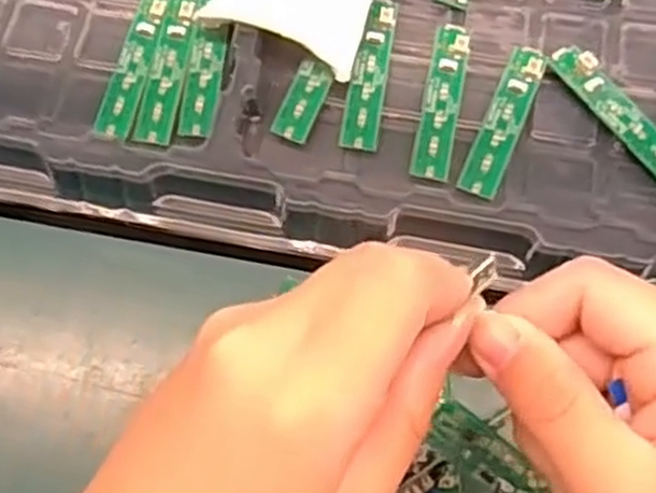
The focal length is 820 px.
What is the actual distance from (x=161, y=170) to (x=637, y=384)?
0.23 meters

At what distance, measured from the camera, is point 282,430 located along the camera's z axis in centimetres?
17.1

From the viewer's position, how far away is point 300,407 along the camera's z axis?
6.80 inches

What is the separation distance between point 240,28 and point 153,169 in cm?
8.1

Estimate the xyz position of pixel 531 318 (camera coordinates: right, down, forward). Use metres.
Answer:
(0.051, 0.018, 0.211)

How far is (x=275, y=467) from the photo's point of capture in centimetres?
17.2

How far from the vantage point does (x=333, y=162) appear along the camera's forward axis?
0.39 metres

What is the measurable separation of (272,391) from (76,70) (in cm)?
28.7

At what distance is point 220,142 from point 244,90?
0.03 metres

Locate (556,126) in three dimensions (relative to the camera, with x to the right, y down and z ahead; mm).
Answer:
(109, -58, 396)

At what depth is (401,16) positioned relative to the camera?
1.365 ft

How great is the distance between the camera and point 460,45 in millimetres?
403

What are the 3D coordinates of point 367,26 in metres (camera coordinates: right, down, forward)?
(0.019, -0.110, 0.403)

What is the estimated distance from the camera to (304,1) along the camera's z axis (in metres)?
0.40

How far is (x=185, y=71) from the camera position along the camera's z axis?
15.73 inches

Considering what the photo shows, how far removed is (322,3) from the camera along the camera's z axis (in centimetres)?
39.6
